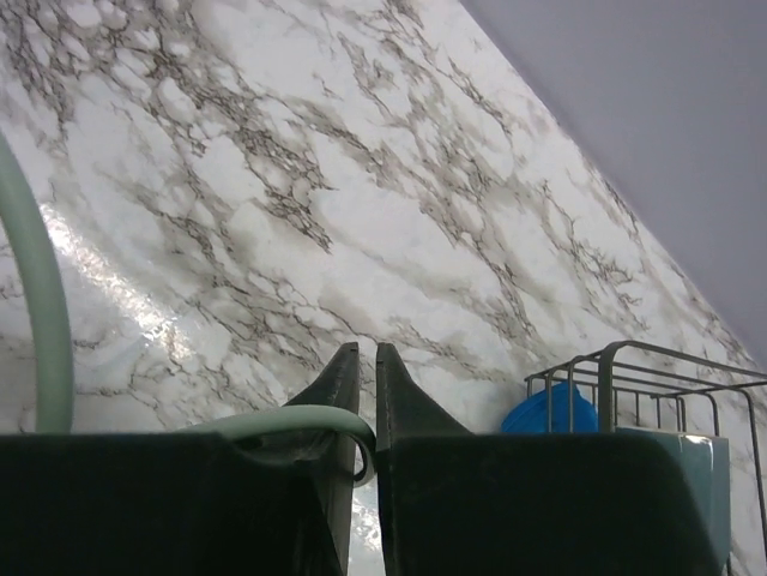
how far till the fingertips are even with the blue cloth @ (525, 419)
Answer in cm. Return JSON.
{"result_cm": 7.8}
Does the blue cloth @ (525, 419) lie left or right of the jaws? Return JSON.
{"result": "right"}
